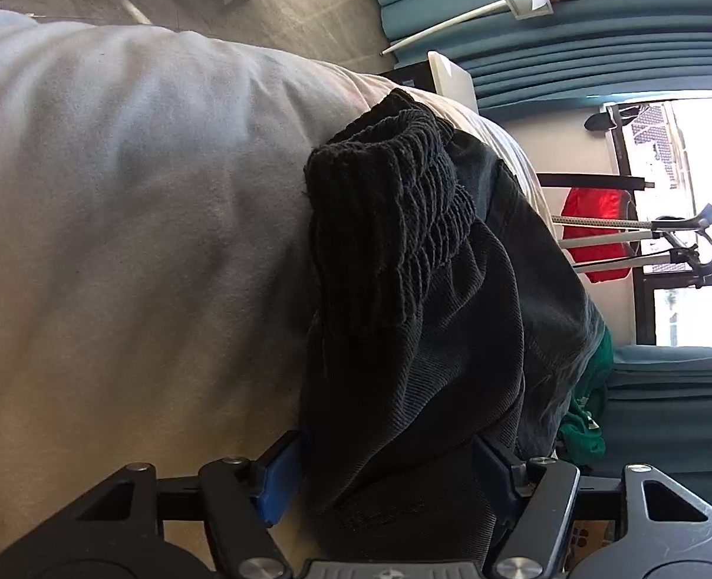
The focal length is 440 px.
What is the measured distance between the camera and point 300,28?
4.538 feet

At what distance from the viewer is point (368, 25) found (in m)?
1.79

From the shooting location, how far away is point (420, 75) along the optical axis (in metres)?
1.20

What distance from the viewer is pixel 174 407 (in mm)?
153

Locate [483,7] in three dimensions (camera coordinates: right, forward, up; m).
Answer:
(0.511, 1.548, 1.232)

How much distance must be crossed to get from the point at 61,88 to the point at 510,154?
64.8 cm

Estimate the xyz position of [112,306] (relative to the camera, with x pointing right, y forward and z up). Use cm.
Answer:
(-8.5, 13.6, -0.4)

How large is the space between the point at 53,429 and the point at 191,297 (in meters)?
0.07

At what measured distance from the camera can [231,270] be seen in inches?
7.13

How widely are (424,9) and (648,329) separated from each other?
6.110 feet

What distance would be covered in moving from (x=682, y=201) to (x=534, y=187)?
157.1 centimetres

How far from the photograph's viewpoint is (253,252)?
0.19 metres

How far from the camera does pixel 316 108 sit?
0.847ft

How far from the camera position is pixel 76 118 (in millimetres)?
131

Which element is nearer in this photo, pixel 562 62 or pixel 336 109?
pixel 336 109

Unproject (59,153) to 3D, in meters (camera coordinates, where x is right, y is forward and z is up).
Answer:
(-0.105, 0.123, 0.050)

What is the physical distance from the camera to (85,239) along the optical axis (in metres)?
0.13

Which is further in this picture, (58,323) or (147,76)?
(147,76)

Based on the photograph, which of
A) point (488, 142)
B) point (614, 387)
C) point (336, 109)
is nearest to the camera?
point (336, 109)

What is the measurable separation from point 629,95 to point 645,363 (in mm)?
1187

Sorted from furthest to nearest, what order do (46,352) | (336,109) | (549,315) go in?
1. (549,315)
2. (336,109)
3. (46,352)

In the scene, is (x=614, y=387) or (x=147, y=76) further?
(x=614, y=387)

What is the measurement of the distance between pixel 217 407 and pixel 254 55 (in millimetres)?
204
